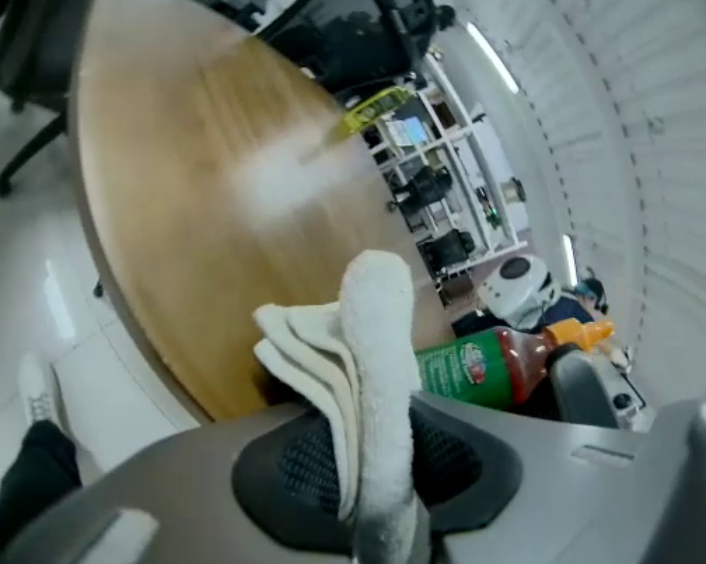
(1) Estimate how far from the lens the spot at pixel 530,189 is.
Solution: 112.1 in, roughly.
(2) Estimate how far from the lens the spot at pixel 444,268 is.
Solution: 123.1 in, roughly.
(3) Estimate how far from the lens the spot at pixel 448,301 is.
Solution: 224.3 in, roughly.
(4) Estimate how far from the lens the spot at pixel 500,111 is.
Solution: 96.6 in, roughly.
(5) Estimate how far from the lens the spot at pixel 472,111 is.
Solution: 128.4 in, roughly.
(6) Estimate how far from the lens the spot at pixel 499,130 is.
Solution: 107.2 in, roughly.
